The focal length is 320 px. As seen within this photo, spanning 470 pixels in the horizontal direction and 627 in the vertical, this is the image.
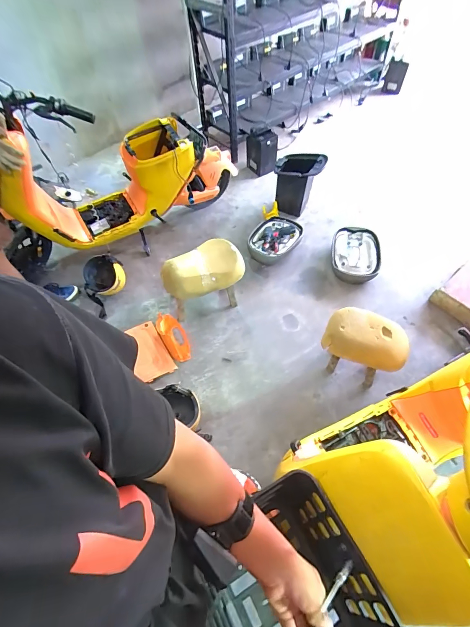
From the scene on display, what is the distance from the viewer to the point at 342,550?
0.577 metres

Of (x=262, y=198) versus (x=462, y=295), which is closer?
(x=462, y=295)

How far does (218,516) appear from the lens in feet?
1.328

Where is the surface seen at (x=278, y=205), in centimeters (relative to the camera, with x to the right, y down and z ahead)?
(27.8, -68.9, 203.7)

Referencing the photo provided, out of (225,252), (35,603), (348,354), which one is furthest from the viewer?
(225,252)

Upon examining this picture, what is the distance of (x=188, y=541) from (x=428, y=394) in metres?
1.006

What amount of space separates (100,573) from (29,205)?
5.306 feet

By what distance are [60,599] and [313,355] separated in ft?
4.816

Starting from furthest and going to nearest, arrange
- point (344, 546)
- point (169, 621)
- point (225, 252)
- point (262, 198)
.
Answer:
1. point (262, 198)
2. point (225, 252)
3. point (344, 546)
4. point (169, 621)

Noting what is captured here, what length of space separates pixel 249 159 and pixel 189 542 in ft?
7.569

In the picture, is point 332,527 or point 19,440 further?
point 332,527

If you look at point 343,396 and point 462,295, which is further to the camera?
point 462,295

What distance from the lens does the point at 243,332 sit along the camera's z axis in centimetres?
168.6

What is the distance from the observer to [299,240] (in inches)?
76.08

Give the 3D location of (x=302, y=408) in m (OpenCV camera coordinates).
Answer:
(0.307, 0.428, 1.441)

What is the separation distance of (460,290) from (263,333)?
1063mm

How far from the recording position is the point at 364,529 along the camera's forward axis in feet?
1.848

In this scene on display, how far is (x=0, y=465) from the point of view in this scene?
0.169 metres

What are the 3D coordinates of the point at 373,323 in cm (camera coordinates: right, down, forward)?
(58.4, 4.3, 133.7)

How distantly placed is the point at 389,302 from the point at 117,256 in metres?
1.624

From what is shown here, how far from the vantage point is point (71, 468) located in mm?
207

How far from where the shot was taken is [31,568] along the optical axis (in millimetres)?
172

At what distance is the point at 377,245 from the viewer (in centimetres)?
175.9
